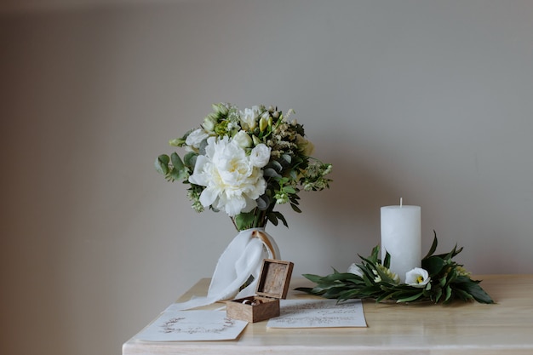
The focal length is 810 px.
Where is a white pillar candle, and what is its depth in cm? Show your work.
Position in the image: (401, 237)
Endpoints: (400, 199), (404, 282)
Size in the image = sqrt((404 - 400)^2 + (282 - 199)^2) = 83 px
Physical size ≈ 13.9 cm
Distance from the camera = focal length * physical size / size in the image = 810 * 13.9 / 83 = 135.7 cm
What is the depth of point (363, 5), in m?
1.623
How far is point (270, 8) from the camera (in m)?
1.642
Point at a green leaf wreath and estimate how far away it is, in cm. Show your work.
Position in the image: (394, 290)
Endpoints: (295, 289), (479, 282)
Size in the image = sqrt((479 - 295)^2 + (289 - 282)^2) = 184 px
Physical size ≈ 30.4 cm
Distance from the camera = focal length * physical size / size in the image = 810 * 30.4 / 184 = 133.8 cm
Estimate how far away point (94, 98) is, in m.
1.673
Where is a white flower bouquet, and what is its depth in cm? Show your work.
Position in the image: (245, 164)
Endpoints: (157, 159), (330, 169)
Size in the image = sqrt((330 - 157)^2 + (169 - 159)^2) = 173 px
Physical size ≈ 29.5 cm
Distance from the camera = focal length * physical size / size in the image = 810 * 29.5 / 173 = 138.1 cm
